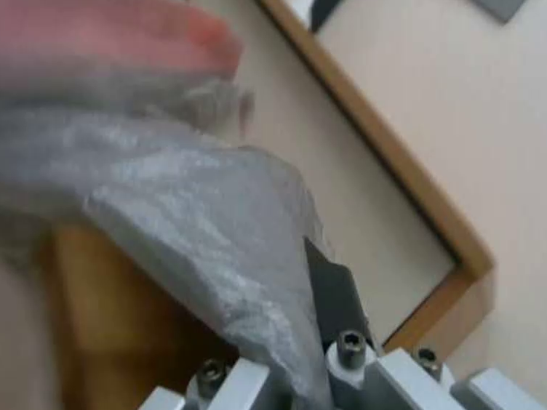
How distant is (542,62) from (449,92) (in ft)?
0.397

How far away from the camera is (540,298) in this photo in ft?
1.479

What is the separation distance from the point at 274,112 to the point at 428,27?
16.53 inches

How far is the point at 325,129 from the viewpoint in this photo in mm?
286

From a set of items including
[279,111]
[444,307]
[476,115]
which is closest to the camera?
[444,307]

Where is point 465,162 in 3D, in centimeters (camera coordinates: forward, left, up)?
(53.1, -28.9, 4.8)

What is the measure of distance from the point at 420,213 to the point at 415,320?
53 mm

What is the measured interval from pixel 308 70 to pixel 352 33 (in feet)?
1.394

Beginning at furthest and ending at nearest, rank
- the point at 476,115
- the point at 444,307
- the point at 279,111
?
the point at 476,115, the point at 279,111, the point at 444,307

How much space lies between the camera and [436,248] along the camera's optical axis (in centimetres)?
22.7

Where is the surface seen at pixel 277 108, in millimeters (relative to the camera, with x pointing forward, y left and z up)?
(316, -4, 64)

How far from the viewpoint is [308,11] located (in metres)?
0.666

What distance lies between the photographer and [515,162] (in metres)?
0.496

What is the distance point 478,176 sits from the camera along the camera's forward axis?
518mm

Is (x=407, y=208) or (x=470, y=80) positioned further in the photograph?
(x=470, y=80)

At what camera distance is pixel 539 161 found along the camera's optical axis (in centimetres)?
48.2

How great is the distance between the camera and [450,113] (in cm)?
55.6

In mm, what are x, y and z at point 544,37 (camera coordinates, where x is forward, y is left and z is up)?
(508, -389, 180)

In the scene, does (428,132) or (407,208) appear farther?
(428,132)

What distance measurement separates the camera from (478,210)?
0.508 meters

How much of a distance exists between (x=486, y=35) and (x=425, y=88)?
0.102m

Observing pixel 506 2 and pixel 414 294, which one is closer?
pixel 414 294

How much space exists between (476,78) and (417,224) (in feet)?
1.344
